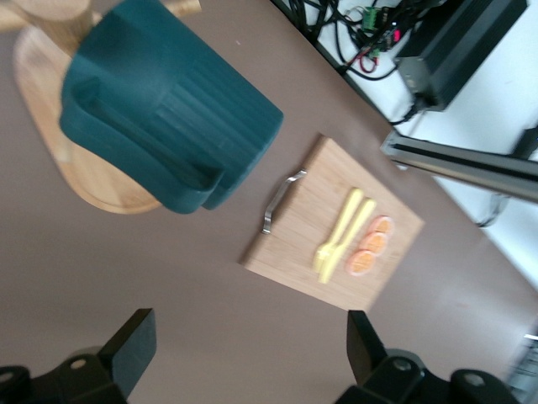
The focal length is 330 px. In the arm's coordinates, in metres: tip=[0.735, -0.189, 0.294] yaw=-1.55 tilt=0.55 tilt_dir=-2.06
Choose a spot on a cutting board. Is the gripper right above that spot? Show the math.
Cutting board: at (281, 256)
Where the gripper would land: (151, 186)
Error right in the image ≈ 0.179 m
Error up in the image ≈ -0.142 m
Image right, in the arm's axes = (cos(yaw), sin(yaw)) = (cos(-1.55), sin(-1.55)) = (0.021, -1.000)
Image up, in the arm's axes = (-sin(yaw), cos(yaw)) = (1.000, 0.021)
Move = error right × image right + error up × image up = 0.179 × (0.021, -1.000) + (-0.142) × (1.000, 0.021) = (-0.138, -0.182) m
Target = tip + move = (0.735, -0.189) + (-0.138, -0.182) = (0.597, -0.371) m
Length of the move = √((-0.138)² + (-0.182)²) = 0.228 m
Lined up (within 0.02 m)? 0.228 ≥ 0.02, so no
